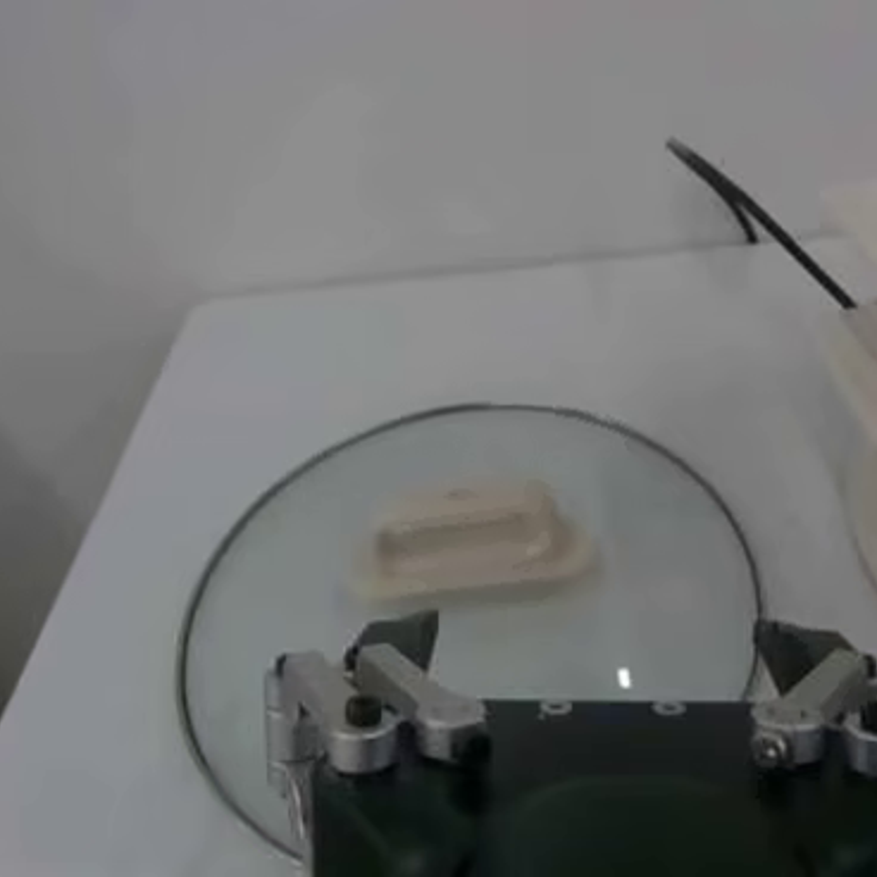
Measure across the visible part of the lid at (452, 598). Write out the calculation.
Actual span ≈ 28.0 cm
Edge pixels: (179, 693), (724, 504)
Apparent span = √((724 − 179)² + (693 − 504)²) = 577 px
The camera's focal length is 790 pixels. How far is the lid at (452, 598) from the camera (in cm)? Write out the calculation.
Distance from the camera = focal length × actual span ÷ apparent span = 790 × 28.0 ÷ 577 = 38.3 cm
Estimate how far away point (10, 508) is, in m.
0.70
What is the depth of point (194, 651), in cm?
36.5
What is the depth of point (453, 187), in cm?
57.4
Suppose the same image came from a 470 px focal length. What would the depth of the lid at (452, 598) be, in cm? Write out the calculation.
Distance from the camera = focal length × actual span ÷ apparent span = 470 × 28.0 ÷ 577 = 22.8 cm
